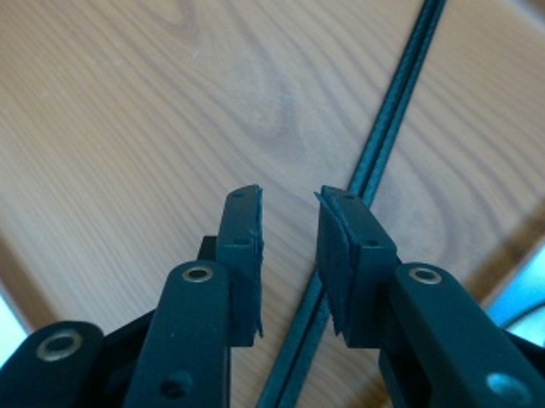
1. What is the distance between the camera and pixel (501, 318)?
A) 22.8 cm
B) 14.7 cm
B
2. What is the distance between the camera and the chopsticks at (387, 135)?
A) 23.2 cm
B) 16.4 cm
B
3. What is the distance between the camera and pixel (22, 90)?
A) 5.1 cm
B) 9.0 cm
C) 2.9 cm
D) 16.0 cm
D
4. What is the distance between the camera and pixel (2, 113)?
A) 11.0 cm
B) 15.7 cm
B
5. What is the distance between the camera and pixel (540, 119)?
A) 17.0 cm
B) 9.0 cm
A
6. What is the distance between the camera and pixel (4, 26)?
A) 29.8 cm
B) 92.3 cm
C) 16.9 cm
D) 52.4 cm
C
